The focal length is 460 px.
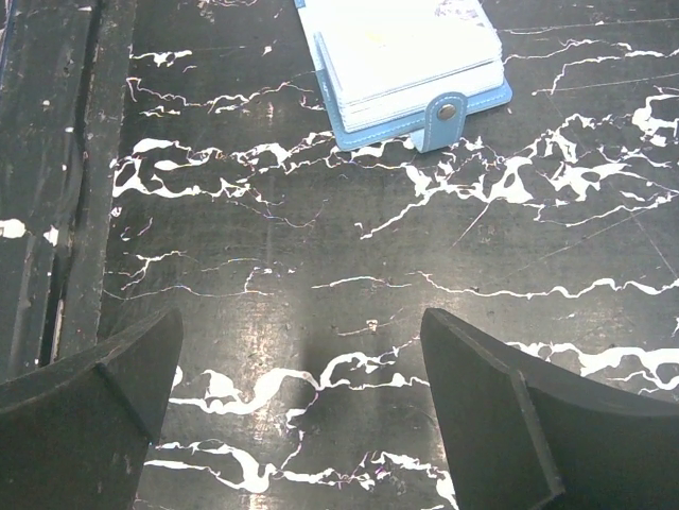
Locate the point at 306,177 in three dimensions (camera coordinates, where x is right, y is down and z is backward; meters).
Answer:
(-0.020, -0.046, -0.275)

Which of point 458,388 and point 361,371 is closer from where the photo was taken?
point 458,388

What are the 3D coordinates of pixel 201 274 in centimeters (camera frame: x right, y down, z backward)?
(-8.2, 1.2, -26.6)

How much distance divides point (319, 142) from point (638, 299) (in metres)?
0.19

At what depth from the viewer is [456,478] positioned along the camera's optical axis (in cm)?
11.7

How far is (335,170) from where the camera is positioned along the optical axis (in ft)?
0.90

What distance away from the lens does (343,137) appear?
273 mm

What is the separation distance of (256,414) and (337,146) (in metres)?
0.16

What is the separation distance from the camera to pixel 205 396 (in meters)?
0.25

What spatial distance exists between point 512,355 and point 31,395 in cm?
9.4

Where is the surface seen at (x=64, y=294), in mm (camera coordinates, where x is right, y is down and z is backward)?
(-173, 25, -275)

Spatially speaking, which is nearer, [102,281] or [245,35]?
[102,281]

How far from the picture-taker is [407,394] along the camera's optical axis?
0.798 ft

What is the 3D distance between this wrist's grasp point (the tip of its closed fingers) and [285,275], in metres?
0.12

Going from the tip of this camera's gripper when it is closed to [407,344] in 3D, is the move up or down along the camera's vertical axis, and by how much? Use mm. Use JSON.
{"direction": "down", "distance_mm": 27}

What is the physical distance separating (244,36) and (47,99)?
14.6 cm

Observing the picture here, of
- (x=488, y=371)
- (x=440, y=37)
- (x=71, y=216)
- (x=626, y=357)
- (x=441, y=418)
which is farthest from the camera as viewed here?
(x=71, y=216)

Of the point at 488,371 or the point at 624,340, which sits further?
the point at 624,340

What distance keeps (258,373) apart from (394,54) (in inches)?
7.64

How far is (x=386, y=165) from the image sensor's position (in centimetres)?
27.3

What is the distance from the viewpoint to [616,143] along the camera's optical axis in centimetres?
26.5

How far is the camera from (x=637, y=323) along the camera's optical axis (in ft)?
0.80

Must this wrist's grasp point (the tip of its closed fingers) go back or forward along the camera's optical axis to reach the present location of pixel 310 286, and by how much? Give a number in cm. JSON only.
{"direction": "forward", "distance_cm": 11.1}

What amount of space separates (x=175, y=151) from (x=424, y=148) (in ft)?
0.50

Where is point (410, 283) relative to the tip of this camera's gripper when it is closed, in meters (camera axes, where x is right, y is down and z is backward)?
(0.051, -0.005, -0.108)

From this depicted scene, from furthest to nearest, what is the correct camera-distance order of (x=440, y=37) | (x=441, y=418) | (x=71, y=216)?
(x=71, y=216)
(x=440, y=37)
(x=441, y=418)

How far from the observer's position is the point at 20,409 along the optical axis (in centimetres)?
6.7
